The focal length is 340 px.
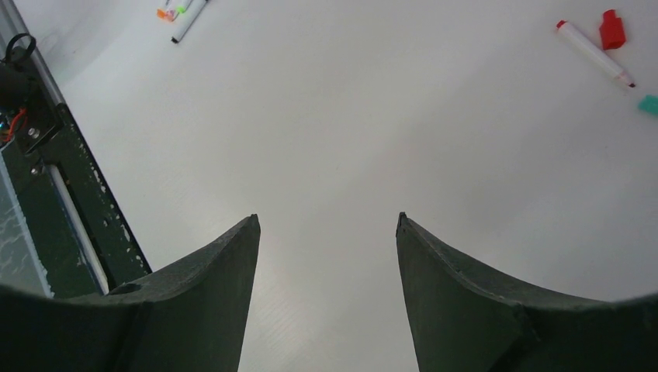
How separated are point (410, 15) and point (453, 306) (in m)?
0.356

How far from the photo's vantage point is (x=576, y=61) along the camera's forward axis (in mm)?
302

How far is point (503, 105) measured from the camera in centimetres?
31.0

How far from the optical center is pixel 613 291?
0.253m

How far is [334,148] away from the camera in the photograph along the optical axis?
34.6 centimetres

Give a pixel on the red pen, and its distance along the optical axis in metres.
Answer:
(593, 53), 0.298 metres

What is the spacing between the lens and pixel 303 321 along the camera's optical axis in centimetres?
31.2

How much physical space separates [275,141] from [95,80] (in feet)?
1.034

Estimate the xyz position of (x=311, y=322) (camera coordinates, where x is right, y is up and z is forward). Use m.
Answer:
(-0.019, -0.126, 0.310)

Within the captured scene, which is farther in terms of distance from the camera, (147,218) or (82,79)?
(82,79)

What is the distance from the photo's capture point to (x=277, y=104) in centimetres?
37.9

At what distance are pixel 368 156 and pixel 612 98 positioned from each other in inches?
8.55

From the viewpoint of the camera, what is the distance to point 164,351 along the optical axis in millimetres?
64

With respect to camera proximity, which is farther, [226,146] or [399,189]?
[226,146]

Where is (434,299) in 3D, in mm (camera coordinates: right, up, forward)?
(30, -33, 96)

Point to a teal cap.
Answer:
[649, 105]

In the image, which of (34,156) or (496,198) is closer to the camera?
(496,198)

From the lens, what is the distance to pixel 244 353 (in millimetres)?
320

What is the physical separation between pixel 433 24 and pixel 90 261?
475mm
